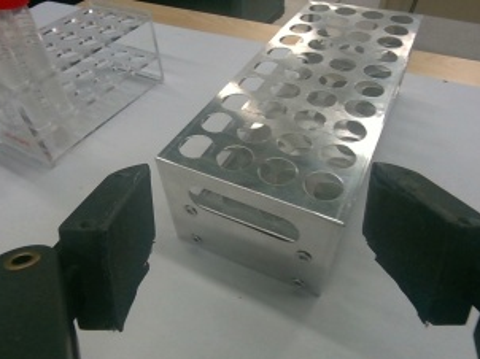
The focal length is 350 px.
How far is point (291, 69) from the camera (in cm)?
24.0
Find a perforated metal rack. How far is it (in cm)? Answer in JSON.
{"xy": [264, 162], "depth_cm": 17.8}
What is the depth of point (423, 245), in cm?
7.9
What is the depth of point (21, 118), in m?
0.26
